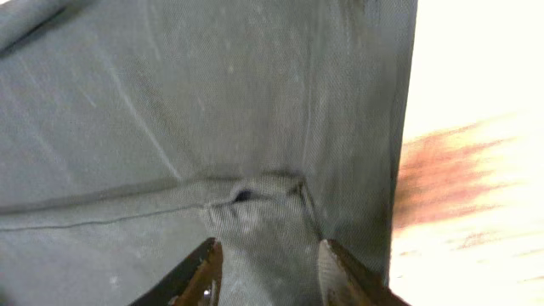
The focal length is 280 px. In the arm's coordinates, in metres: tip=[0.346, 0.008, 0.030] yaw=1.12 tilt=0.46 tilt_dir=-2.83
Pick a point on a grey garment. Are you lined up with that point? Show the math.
Grey garment: pixel (168, 94)
Spot straight below the gripper: (293, 220)
Offset right in the image ~ -0.072 m
Offset up in the image ~ 0.060 m
Image right, in the arm's axes = (cos(yaw), sin(yaw)) = (cos(1.12), sin(1.12)) = (0.436, 0.900)
Image up, in the arm's axes = (-sin(yaw), cos(yaw)) = (-0.900, 0.436)
Move = offset right * image right + offset up * image up = -0.072 * (0.436, 0.900) + 0.060 * (-0.900, 0.436) = (-0.085, -0.039) m
Target = tip + move = (0.346, 0.008) + (-0.085, -0.039) = (0.261, -0.031) m
Length of the move = sqrt((-0.085)**2 + (-0.039)**2) = 0.094 m
Lined up (within 0.02 m)? 0.094 >= 0.02, so no
